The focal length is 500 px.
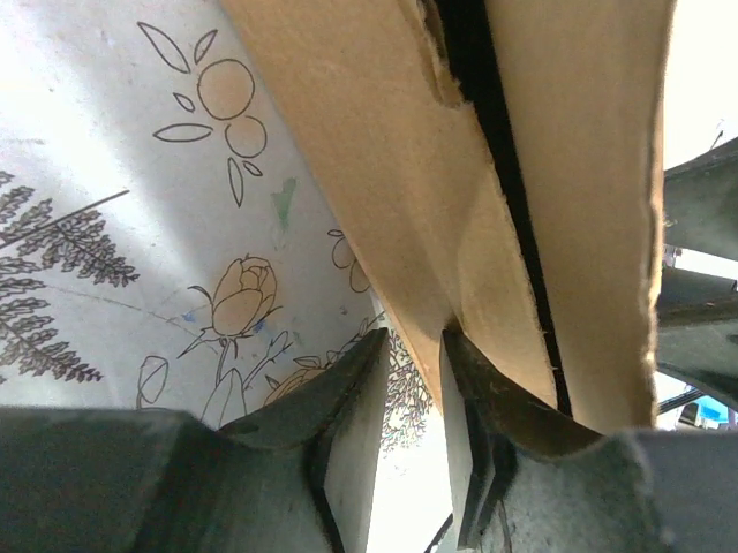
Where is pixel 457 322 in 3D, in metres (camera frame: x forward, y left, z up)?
(0.139, -0.025, -0.013)

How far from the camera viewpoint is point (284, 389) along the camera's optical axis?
13.0 centimetres

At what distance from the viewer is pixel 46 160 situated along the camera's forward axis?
83mm

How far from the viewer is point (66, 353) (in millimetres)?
91

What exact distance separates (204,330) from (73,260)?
3.0 centimetres

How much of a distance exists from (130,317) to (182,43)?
52 mm

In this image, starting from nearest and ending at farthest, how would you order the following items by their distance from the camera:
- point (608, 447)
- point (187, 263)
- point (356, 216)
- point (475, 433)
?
1. point (608, 447)
2. point (475, 433)
3. point (187, 263)
4. point (356, 216)

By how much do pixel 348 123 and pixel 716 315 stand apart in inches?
4.56

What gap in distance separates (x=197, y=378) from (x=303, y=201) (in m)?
0.05

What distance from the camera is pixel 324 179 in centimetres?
12.0

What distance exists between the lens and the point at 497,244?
4.29 inches

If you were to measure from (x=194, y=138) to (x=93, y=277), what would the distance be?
31mm

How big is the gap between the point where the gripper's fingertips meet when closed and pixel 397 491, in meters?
0.07

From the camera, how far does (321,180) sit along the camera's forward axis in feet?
0.40

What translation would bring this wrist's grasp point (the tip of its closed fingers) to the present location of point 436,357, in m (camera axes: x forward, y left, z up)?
(0.009, -0.010, -0.006)

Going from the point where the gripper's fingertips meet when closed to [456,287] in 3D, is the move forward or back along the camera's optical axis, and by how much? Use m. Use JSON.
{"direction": "back", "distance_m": 0.021}

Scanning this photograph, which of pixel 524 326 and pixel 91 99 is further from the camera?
pixel 524 326

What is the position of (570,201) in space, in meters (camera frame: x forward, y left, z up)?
(0.084, -0.035, 0.013)

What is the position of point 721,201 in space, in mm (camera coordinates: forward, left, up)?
(176, -134, 29)

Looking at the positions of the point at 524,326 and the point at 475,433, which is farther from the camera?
the point at 524,326

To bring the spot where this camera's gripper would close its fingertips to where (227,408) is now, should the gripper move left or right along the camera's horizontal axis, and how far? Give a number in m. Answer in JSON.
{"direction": "left", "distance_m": 0.045}

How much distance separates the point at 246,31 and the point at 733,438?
0.10 metres

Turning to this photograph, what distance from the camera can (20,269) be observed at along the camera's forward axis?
0.08 metres

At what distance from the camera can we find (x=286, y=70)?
101 millimetres

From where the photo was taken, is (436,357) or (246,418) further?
(436,357)

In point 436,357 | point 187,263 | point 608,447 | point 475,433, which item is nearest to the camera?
point 608,447

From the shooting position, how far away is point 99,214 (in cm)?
9.0
